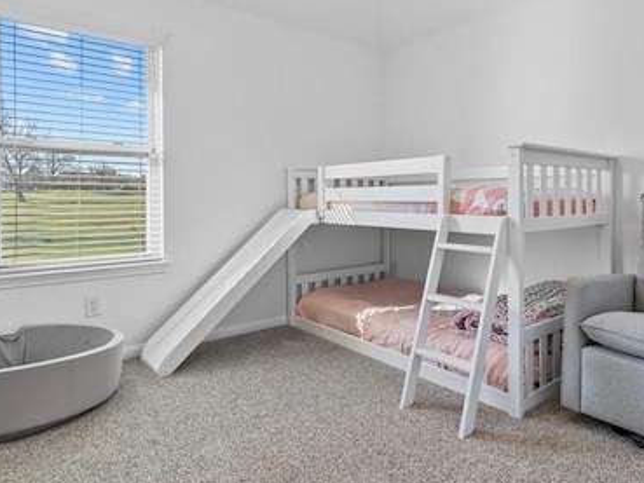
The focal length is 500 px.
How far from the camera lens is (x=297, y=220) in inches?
138

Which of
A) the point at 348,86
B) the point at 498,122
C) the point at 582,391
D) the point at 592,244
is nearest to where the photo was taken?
the point at 582,391

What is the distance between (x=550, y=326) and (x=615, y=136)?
4.27 feet

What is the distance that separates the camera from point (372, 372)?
2911 mm

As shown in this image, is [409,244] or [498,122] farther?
[409,244]

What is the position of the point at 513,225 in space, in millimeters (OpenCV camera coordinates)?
(904, -76, 2283)

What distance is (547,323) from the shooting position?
2.40m

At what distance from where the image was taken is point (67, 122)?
3.05 m

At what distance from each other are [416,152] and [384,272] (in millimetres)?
1082

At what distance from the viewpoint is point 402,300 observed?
11.5 ft

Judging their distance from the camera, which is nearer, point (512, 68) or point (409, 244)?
point (512, 68)

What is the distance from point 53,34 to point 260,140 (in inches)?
55.3

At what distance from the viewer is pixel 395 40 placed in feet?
13.6

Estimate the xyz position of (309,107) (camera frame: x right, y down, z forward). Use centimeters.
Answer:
(-9, -107, 395)

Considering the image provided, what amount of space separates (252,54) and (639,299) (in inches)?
115

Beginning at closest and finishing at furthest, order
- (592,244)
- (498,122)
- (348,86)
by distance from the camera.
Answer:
(592,244), (498,122), (348,86)

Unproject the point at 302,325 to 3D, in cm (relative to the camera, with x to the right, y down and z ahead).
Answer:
(-12, 61, 384)

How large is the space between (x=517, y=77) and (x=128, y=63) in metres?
2.58

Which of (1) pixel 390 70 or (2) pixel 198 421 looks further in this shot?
(1) pixel 390 70

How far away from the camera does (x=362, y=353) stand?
321 centimetres

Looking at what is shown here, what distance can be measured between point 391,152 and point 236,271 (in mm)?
1798

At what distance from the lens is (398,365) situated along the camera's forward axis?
2.95 meters

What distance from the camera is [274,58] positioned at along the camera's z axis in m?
3.74
